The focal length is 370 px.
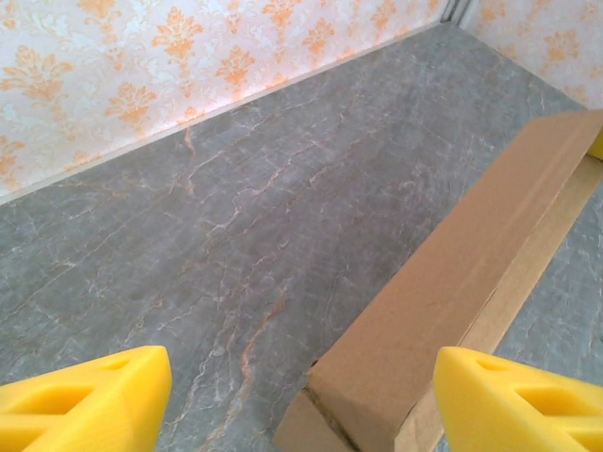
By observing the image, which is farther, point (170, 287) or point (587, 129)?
point (170, 287)

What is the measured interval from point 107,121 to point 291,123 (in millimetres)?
218

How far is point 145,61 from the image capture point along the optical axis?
392 millimetres

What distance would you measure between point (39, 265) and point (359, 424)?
0.326 meters

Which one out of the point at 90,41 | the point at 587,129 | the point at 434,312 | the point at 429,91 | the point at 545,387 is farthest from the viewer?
the point at 429,91

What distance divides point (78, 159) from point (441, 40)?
2.000 ft

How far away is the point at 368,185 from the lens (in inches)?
17.41

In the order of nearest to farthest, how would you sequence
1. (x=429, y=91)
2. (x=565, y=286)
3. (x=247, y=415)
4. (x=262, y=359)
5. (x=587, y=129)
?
(x=587, y=129)
(x=247, y=415)
(x=262, y=359)
(x=565, y=286)
(x=429, y=91)

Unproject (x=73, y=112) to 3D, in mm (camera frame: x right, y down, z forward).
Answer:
(-232, -118, 380)

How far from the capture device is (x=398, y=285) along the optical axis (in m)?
0.202

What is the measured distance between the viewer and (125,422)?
0.073 metres

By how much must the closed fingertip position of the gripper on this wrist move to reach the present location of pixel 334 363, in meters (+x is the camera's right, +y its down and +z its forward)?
(0.017, 0.031, 0.084)

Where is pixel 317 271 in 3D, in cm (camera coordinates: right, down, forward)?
(2.0, 4.5, 37.2)

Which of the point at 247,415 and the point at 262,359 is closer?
the point at 247,415

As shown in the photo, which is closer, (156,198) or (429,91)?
(156,198)

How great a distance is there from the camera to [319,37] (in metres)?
0.538

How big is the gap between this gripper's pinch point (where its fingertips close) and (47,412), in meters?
0.054

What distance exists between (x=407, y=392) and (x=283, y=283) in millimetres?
214

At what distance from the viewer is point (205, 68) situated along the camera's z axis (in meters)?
0.448

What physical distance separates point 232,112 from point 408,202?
0.252m

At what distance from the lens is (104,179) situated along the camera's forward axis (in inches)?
15.81

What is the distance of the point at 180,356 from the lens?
31.3 cm

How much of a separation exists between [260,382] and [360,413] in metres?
0.168

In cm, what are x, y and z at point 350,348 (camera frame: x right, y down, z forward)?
(2.6, 5.9, 18.0)

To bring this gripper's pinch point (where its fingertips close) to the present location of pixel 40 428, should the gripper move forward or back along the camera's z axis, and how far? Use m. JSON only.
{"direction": "back", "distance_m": 0.035}

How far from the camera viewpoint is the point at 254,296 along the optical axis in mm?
350

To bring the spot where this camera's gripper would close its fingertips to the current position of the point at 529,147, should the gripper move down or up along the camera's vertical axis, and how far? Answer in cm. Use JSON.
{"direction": "up", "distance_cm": 8.9}
